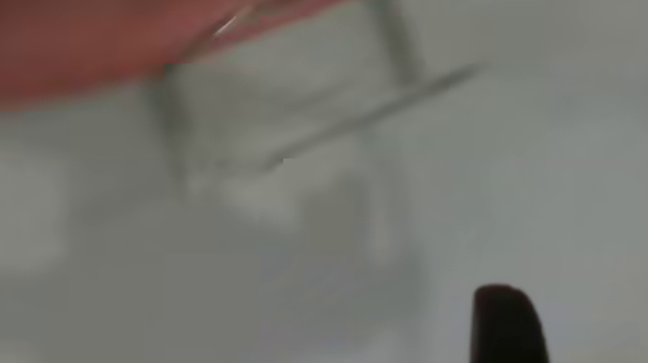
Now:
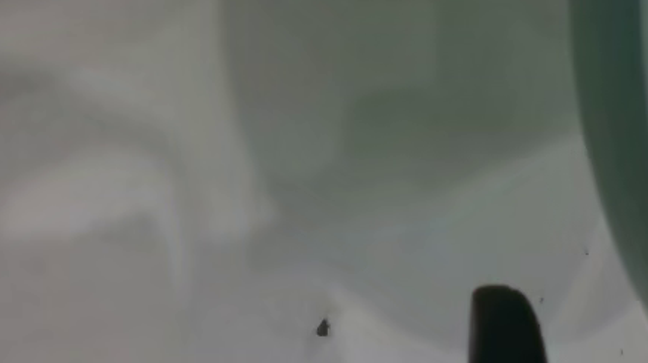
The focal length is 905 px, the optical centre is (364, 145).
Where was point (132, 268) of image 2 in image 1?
out of view
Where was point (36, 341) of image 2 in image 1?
[580, 44]
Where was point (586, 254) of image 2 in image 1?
out of view
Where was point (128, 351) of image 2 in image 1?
[632, 50]
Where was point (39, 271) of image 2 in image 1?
[577, 3]
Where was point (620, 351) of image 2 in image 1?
out of view
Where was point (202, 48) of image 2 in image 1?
out of view
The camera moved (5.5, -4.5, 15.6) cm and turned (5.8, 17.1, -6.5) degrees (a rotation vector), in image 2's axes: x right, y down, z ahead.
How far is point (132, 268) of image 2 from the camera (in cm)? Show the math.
In image 1: out of view, so can't triangulate
Depth by eye ≈ 22.8 cm
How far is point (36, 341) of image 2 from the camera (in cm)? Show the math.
In image 1: (580, 44)
Lens distortion: small
Without the rotation = (580, 44) rotated by (-5.8, -17.1, 6.5) degrees = (310, 147)
Disparity in x = 310 - 36 = 274 px
Pixels from centre = 310 - 364 = -54 px
Depth = (focal length · move right - pixels from centre · move ahead) / disparity = (905 · 5.5 - (-54) · 15.6) / 274 = (4977.5 - (-842.4)) / 274 = 5819.9 / 274 = 21.2 cm
